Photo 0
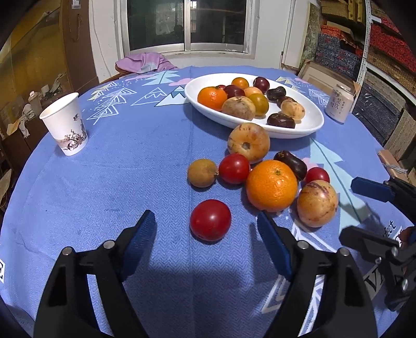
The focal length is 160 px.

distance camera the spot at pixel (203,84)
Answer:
0.294 m.
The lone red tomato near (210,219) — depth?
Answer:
0.108 m.
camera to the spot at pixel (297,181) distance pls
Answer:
0.146 m.
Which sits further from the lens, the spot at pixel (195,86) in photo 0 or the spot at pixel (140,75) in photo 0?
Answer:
The spot at pixel (140,75) in photo 0.
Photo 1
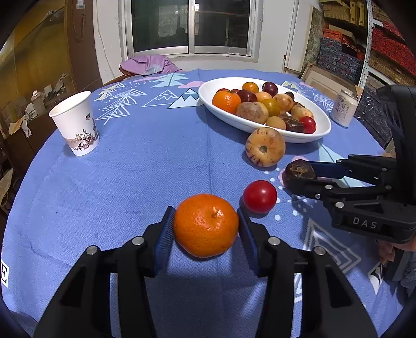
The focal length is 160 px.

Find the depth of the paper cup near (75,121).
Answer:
0.156 m.
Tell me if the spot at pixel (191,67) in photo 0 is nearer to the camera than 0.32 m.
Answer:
No.
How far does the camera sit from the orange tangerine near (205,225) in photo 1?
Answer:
0.094 m.
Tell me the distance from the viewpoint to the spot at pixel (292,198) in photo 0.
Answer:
0.122 m.
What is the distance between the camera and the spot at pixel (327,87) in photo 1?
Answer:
0.919 m.
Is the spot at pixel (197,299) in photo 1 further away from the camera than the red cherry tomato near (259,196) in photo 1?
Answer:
No.
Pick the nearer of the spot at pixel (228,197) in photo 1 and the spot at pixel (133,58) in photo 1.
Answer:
The spot at pixel (228,197) in photo 1.
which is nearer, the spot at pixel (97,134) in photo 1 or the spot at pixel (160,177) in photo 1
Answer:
The spot at pixel (160,177) in photo 1.
